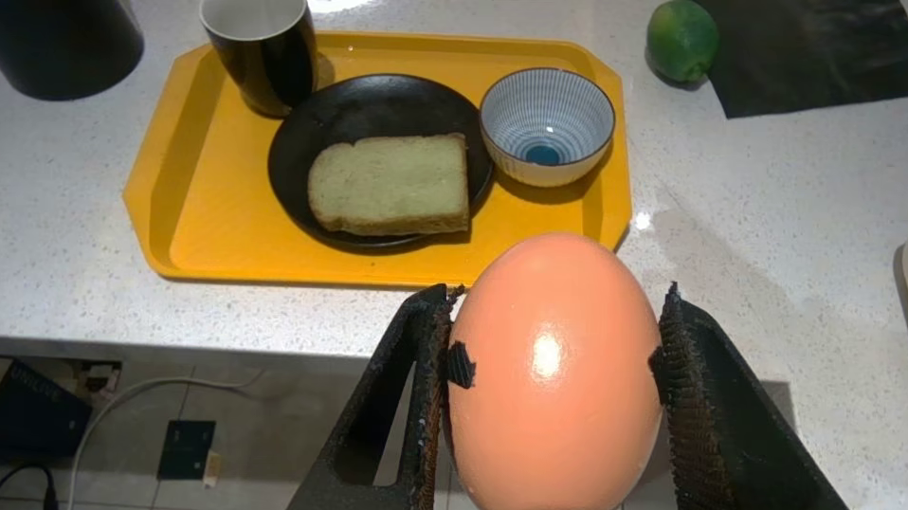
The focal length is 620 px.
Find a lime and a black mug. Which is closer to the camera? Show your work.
Lime: at (681, 38), depth: about 58.6 cm
Black mug: at (262, 47), depth: about 50.8 cm
Comparison: 50.8 < 58.6
Closer to the camera: black mug
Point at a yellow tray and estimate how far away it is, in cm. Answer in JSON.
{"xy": [172, 217], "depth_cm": 53.2}
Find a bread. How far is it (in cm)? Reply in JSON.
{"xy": [390, 185], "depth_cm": 52.2}
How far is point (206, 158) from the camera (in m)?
0.568
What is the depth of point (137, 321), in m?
0.495
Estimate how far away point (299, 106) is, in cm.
57.3
